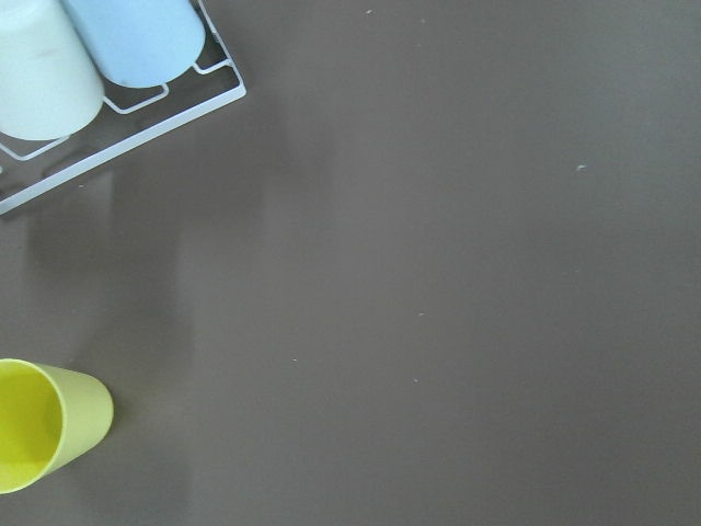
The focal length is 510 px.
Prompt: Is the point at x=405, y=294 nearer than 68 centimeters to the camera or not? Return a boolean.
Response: true

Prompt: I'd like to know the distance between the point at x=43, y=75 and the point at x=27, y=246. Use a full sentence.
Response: The Euclidean distance from the point at x=43, y=75 to the point at x=27, y=246 measures 15.9 centimeters.

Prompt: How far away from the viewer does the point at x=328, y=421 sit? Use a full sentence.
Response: The z-distance from the camera to the point at x=328, y=421 is 36.9 centimeters.

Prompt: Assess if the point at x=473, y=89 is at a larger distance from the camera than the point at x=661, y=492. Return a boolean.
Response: true

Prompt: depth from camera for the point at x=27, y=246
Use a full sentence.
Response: The estimated depth of the point at x=27, y=246 from the camera is 39.7 centimeters.

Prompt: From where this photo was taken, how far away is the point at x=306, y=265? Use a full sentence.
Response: Looking through the camera, the point at x=306, y=265 is about 39.2 centimeters away.

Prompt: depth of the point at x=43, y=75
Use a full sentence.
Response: The camera is separated from the point at x=43, y=75 by 29.3 centimeters.

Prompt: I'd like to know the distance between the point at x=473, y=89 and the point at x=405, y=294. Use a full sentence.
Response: The point at x=405, y=294 lies at a distance from the point at x=473, y=89 of about 18.0 centimeters.

